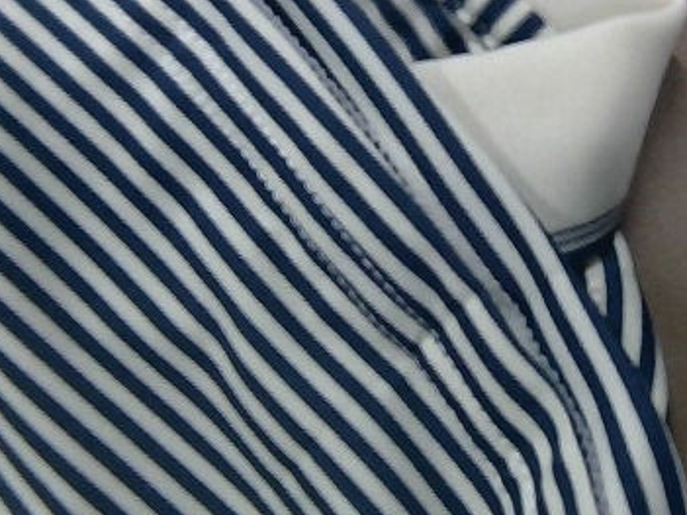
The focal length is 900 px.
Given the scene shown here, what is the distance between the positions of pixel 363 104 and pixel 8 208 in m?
0.066

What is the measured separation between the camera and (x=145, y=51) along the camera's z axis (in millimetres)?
169

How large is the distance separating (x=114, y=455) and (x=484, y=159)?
84 mm

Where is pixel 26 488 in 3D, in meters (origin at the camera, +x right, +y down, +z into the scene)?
(-0.056, 0.041, 0.167)

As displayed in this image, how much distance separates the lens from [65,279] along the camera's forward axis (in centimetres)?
16.9

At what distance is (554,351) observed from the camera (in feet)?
0.492

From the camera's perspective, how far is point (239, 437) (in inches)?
6.43

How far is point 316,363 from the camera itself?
15.8cm

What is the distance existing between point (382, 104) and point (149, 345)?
2.36 inches

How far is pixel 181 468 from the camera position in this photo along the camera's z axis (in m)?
0.165

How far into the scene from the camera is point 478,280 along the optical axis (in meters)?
0.154

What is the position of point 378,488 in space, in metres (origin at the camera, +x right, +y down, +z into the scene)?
(0.006, 0.039, 0.152)

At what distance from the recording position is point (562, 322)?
0.493 ft

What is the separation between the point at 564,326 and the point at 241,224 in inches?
2.33

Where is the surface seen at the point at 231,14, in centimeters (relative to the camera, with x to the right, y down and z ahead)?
(-2.0, -4.3, 16.6)

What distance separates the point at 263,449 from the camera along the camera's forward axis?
0.161 m

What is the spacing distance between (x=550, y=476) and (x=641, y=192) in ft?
0.179

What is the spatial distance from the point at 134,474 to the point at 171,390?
1.6cm
